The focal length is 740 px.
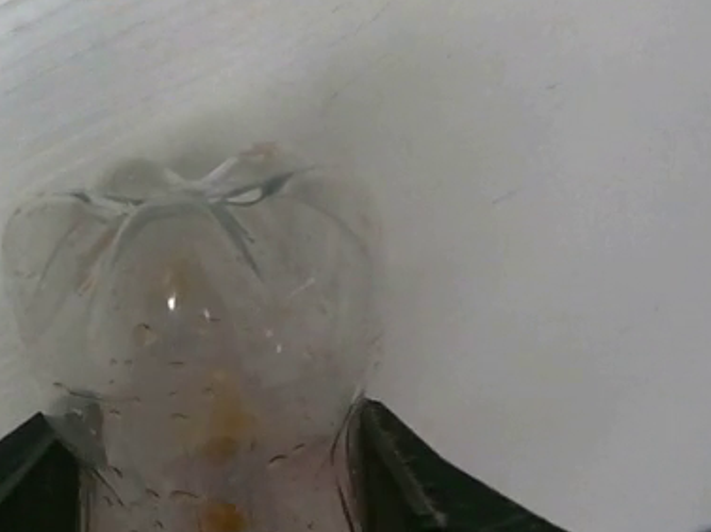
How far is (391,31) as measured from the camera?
180mm

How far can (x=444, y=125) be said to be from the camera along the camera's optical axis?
19.1 cm

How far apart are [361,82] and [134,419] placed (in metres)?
0.099

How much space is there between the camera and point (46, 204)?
0.162 metres

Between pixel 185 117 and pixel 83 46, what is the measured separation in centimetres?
2.7

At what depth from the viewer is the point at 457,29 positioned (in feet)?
0.608

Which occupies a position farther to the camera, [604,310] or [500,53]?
[604,310]

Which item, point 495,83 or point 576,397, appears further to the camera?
point 576,397

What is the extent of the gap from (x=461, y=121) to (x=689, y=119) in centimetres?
6.6

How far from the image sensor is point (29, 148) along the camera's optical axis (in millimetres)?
160

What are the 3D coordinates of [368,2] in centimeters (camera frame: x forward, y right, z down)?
(17.7, 0.2, -6.0)

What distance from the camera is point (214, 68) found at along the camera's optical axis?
16.9 centimetres

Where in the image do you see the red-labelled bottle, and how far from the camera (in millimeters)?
(200, 340), 119 millimeters

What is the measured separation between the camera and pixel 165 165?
0.560 feet

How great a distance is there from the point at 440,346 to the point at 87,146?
0.106 metres

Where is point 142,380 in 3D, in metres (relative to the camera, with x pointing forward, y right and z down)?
(0.120, -0.036, 0.019)

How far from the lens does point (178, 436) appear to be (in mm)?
122

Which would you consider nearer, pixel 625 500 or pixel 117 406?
pixel 117 406
